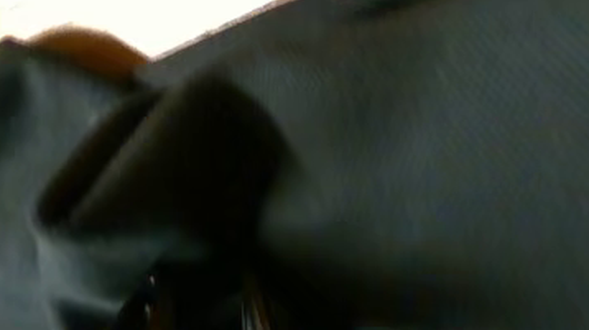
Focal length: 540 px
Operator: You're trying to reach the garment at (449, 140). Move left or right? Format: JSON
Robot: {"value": "right"}
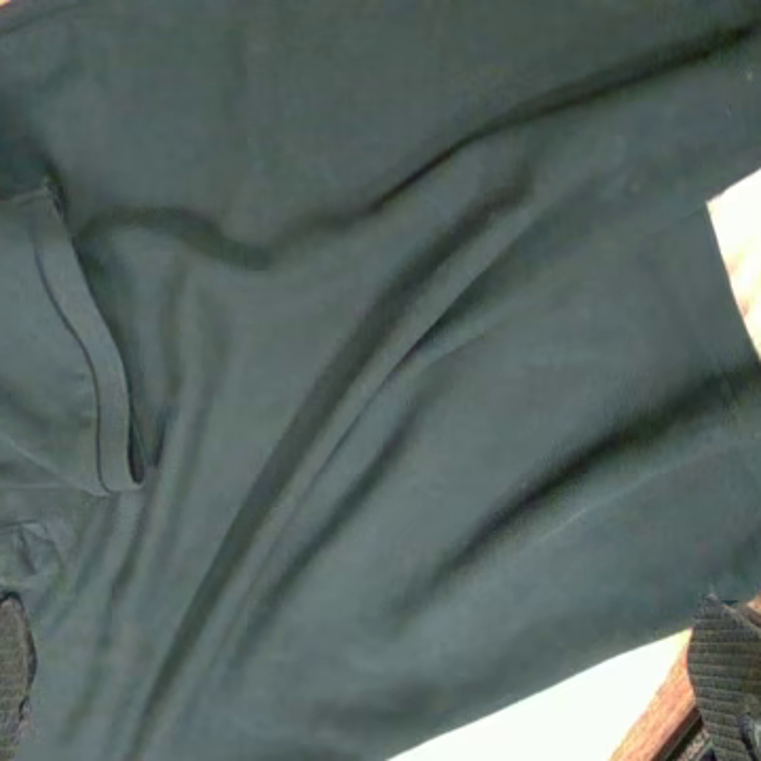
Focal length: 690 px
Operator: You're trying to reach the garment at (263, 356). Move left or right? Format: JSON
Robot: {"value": "left"}
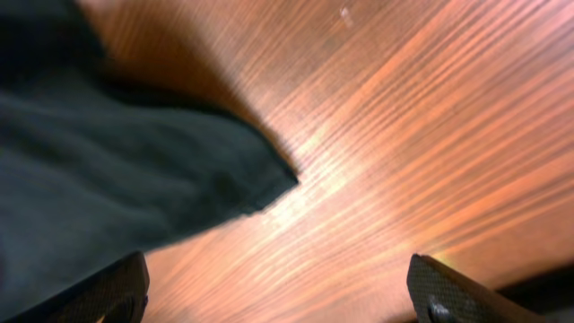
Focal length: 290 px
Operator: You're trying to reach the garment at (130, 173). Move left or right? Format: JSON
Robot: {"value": "left"}
